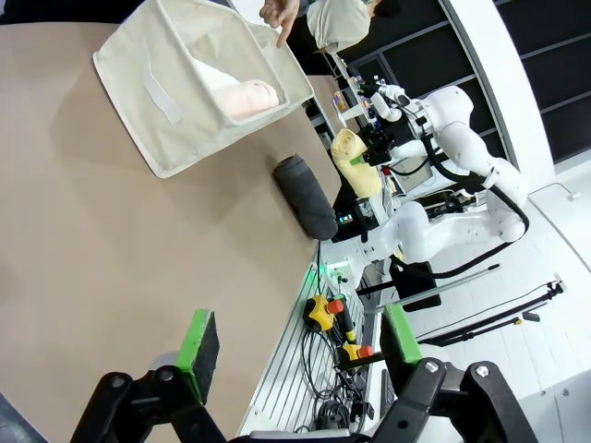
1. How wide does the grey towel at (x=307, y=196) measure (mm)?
80 mm
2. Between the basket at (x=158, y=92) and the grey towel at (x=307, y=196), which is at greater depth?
The grey towel
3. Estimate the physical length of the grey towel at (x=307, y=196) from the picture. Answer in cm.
20.9 cm
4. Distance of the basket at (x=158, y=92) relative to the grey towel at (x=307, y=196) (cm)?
42.2 cm
